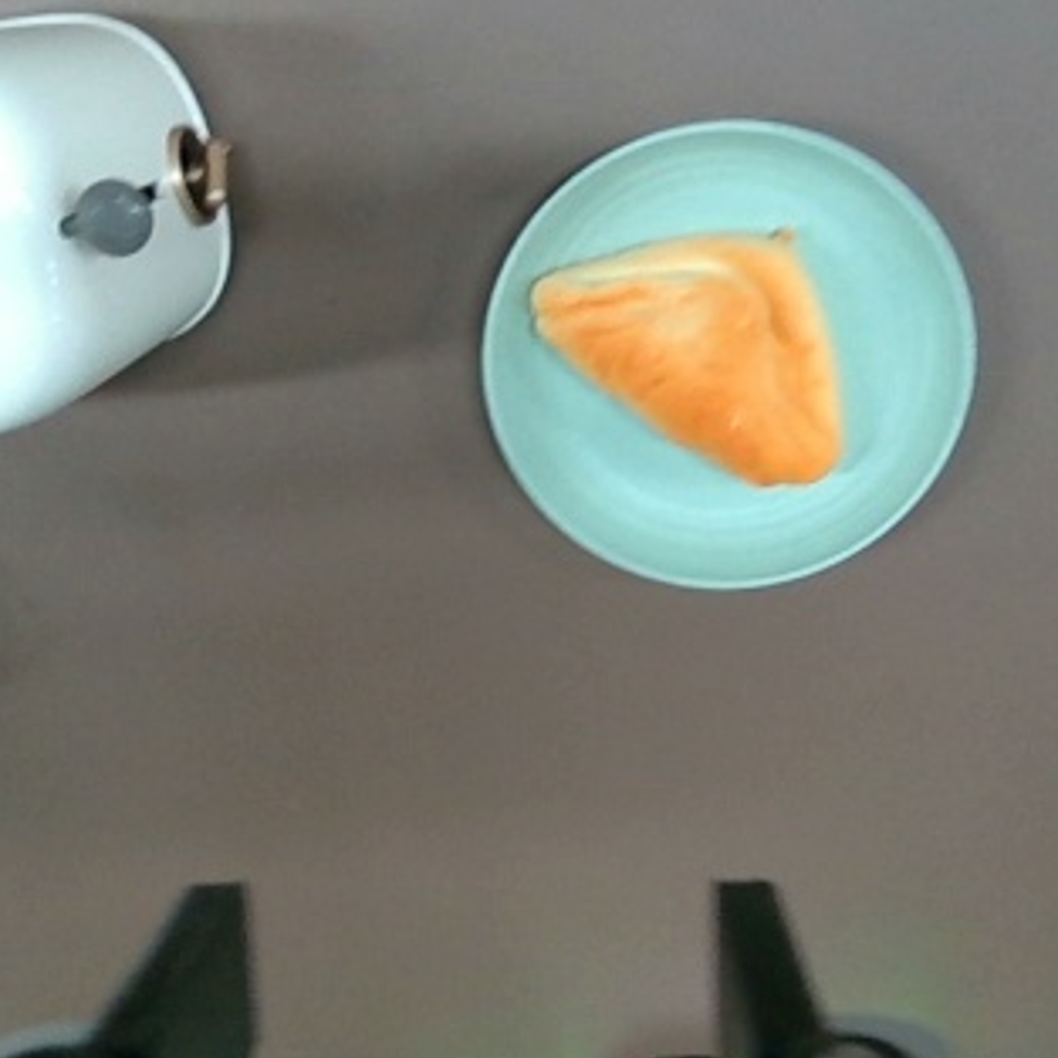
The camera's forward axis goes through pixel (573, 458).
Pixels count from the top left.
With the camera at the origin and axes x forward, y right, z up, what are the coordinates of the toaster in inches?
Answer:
(15.6, -6.8, 3.3)
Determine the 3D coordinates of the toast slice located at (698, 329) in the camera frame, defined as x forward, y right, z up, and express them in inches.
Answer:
(20.2, 1.9, 2.0)
